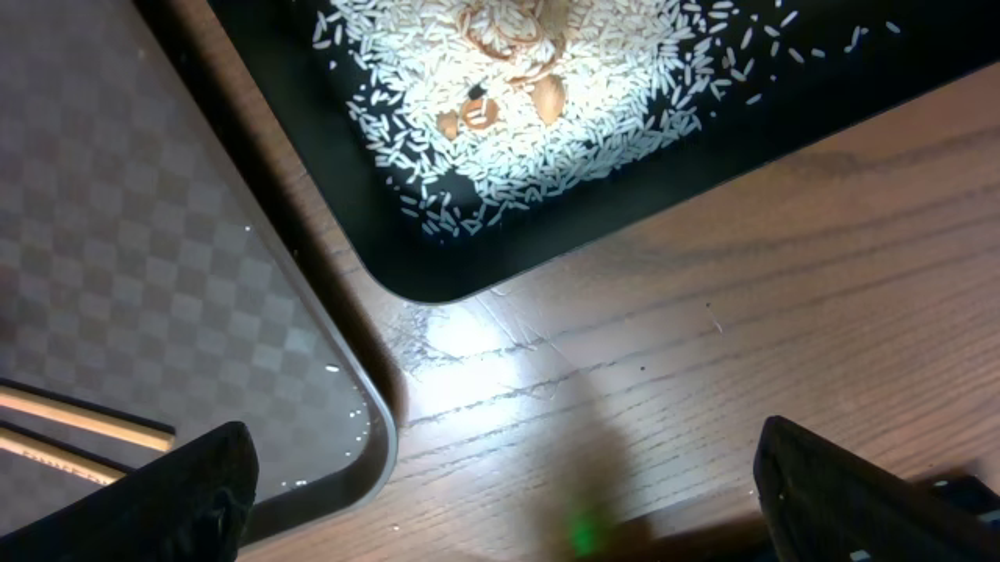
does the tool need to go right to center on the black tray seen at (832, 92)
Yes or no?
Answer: yes
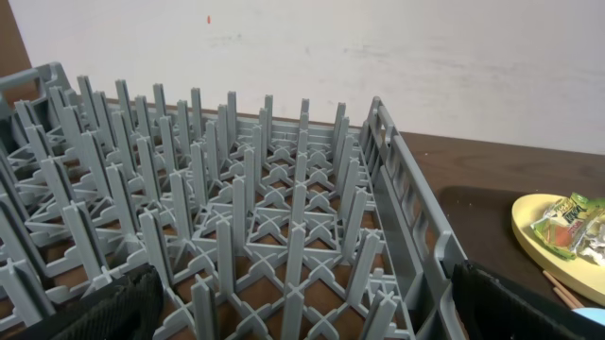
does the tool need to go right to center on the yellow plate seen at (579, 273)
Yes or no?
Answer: yes
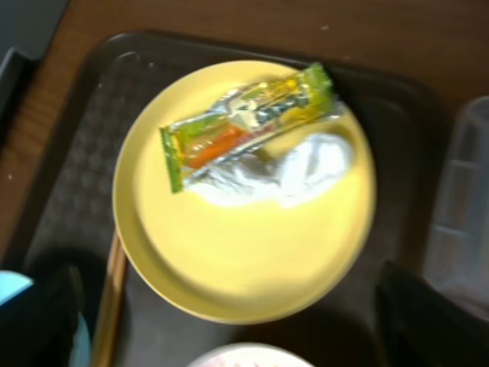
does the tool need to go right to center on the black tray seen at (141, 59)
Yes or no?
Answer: no
